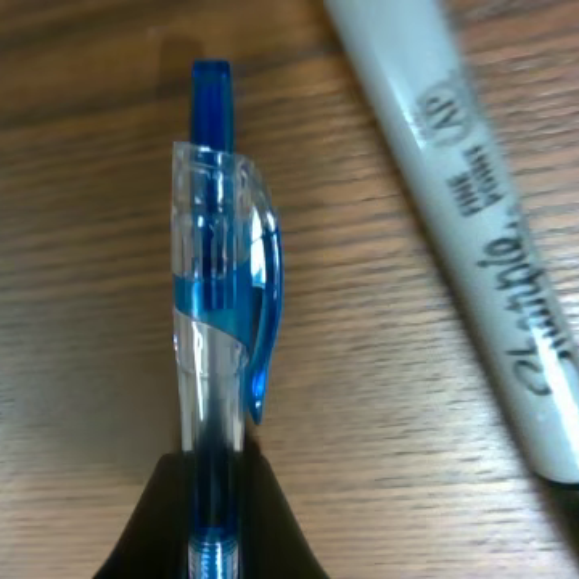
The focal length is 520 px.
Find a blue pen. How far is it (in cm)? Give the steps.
Pixel: (225, 235)
Edges: (174, 319), (279, 319)
Size in the image = 279 - 174 = 105 px
Real size ≈ 1.6 cm
Depth = focal length * real size / size in the image = 520 * 1.6 / 105 = 7.9 cm
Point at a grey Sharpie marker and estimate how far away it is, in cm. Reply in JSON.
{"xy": [393, 31], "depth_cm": 6.1}
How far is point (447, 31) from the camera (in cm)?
6.2
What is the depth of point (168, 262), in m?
0.083
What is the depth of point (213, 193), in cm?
7.3
